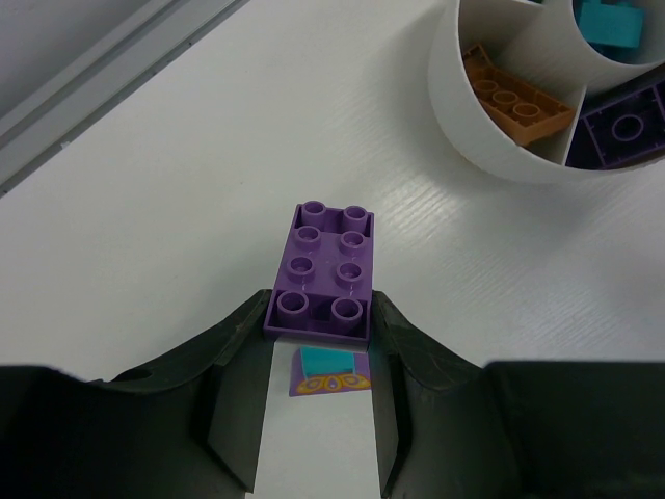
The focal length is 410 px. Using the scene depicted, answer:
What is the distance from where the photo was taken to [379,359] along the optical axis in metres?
0.10

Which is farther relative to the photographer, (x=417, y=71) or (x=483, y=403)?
(x=417, y=71)

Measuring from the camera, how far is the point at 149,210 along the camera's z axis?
0.997 feet

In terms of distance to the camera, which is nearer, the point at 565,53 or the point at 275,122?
the point at 565,53

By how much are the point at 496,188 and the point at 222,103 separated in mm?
214

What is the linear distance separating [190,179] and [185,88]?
6.8 centimetres

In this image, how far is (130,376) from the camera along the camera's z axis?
0.07m

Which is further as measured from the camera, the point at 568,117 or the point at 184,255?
the point at 184,255

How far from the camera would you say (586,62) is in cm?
18.7

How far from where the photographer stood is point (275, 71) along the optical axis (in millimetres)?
299

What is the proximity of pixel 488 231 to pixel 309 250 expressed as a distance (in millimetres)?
203

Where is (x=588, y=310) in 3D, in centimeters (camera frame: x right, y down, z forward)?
(19.5, 4.6, 29.9)

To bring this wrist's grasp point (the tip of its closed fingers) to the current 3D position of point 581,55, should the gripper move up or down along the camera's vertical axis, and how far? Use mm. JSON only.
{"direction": "up", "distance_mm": 107}

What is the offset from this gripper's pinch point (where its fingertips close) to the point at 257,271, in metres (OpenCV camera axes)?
(-0.050, 0.000, 0.154)

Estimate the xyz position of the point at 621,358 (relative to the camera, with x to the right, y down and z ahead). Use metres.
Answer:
(0.222, 0.083, 0.299)

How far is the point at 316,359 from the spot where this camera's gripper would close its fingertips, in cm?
11.0

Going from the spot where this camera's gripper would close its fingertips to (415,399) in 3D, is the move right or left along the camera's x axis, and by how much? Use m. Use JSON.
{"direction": "right", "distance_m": 0.018}

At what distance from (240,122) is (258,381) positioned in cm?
23.4

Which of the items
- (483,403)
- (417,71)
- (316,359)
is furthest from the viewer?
(417,71)

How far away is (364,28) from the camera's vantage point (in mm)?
297

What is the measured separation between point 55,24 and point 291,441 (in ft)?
1.19

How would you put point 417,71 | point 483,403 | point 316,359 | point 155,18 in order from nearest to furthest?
point 483,403, point 316,359, point 417,71, point 155,18

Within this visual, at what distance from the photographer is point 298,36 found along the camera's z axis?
298 millimetres

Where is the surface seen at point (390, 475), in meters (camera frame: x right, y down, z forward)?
(0.012, 0.045, 0.079)

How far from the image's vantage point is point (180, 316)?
306mm

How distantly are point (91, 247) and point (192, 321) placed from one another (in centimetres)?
9.6

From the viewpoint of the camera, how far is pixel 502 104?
21.6cm
